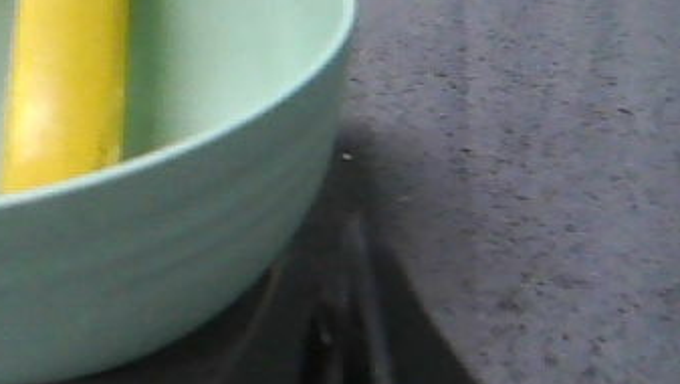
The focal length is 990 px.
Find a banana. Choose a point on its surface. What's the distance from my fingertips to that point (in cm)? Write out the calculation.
Where the fingertips would meet: at (346, 331), depth ≈ 11.7 cm
Banana: at (65, 100), depth ≈ 33.6 cm
Forward = object depth − fingertip depth = 33.6 − 11.7 = 21.9 cm
Right of the fingertips ≈ -8.9 cm
Down from the fingertips ≈ -1.8 cm
Total distance = √(forward² + right² + down²) = √(21.9² + (-8.9)² + (-1.8)²) = 23.7 cm
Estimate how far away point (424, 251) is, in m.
0.34
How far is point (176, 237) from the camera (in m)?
0.24
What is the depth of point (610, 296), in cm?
31.5
